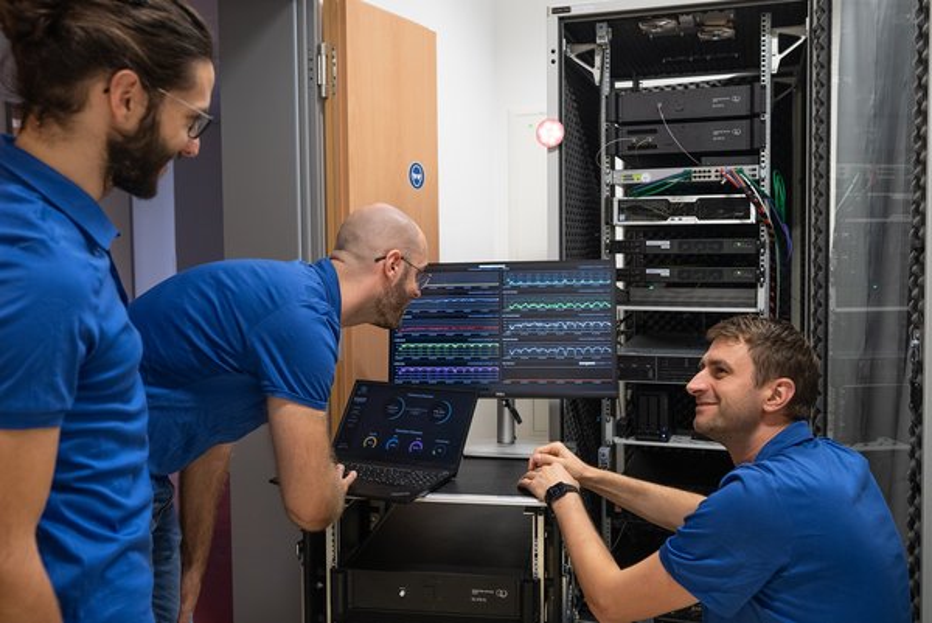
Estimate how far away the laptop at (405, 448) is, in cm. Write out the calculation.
Edge pixels: (333, 441), (466, 441)
Physical span ≈ 32.7 cm
Span in the image = 466 - 333 = 133 px
Focal length ≈ 860 px
Depth = focal length * physical span / span in the image = 860 * 32.7 / 133 = 211.4 cm
